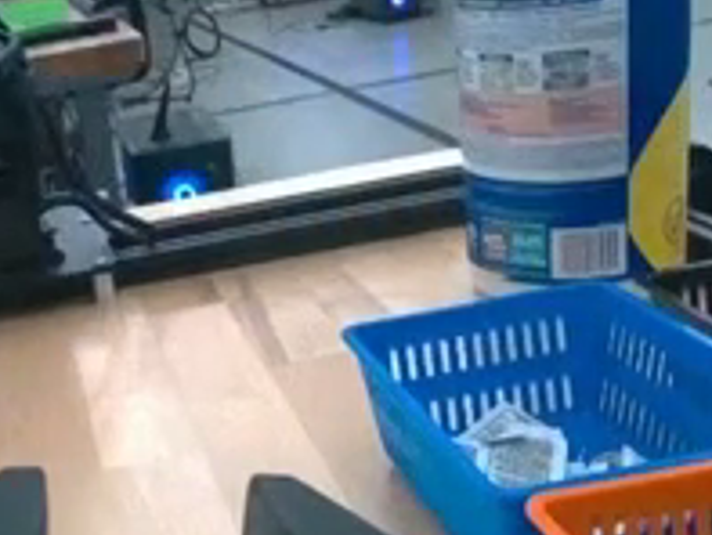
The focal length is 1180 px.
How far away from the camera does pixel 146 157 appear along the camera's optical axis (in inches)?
85.83

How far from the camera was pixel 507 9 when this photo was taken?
591mm

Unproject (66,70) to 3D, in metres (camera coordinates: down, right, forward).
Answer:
(-0.273, -0.393, 1.589)

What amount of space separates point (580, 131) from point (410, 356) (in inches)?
5.91

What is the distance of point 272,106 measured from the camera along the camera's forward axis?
3.661 m

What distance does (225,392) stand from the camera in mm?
598

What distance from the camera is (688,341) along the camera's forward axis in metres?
0.483

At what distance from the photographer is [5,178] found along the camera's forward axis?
713 mm

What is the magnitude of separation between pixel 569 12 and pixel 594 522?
0.921 feet

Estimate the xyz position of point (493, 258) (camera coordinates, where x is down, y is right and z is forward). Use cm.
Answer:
(-0.4, 6.5, 63.9)

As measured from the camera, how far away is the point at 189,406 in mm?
582

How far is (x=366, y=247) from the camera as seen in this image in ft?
2.573

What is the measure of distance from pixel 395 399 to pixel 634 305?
4.36 inches

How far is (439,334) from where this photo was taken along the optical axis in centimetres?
52.2

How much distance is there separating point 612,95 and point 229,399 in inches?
8.94

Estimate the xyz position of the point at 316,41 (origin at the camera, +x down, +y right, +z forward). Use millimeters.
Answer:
(-846, -169, 4592)
